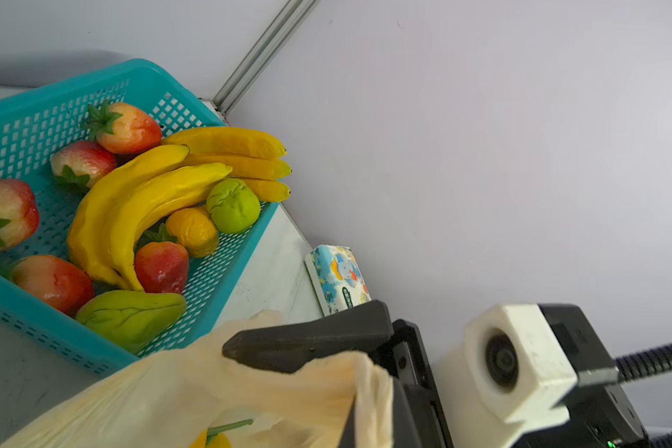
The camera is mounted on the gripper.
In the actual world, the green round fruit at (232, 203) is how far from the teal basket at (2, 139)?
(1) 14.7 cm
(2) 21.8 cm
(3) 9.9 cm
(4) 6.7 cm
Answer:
2
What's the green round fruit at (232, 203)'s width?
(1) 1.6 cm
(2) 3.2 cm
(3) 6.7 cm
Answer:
3
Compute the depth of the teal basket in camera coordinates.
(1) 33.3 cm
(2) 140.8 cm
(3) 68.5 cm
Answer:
1
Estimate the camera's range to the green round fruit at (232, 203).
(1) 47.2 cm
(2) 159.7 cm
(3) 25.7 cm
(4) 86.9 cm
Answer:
1
